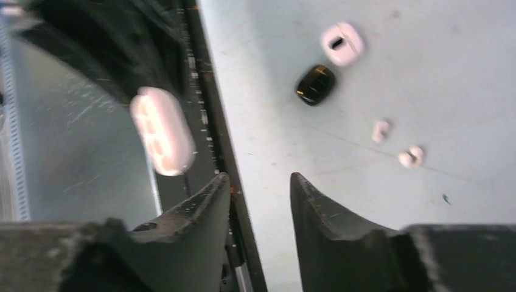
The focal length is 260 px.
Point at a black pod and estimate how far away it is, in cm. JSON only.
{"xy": [315, 84], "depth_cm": 34.4}
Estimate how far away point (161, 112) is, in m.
0.185
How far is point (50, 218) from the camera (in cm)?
53.5
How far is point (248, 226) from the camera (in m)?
0.395
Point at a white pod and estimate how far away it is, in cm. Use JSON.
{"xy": [342, 44], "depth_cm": 33.5}
